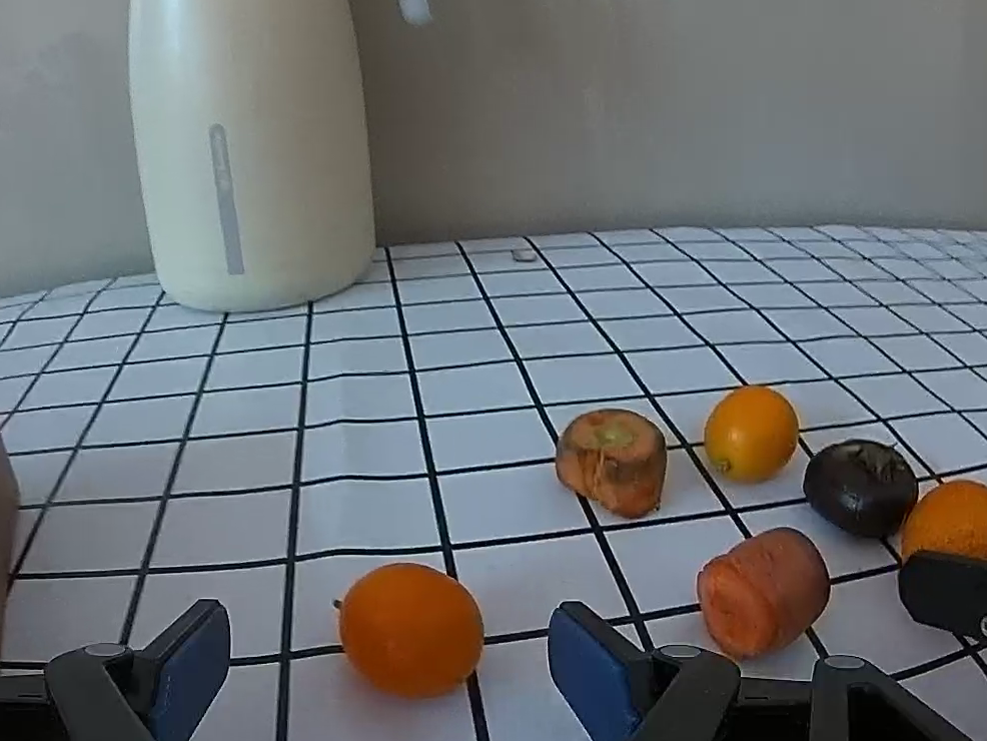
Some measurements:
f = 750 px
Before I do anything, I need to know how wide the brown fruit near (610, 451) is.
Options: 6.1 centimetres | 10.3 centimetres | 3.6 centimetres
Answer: 3.6 centimetres
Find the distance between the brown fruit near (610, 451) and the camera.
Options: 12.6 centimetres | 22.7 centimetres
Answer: 22.7 centimetres
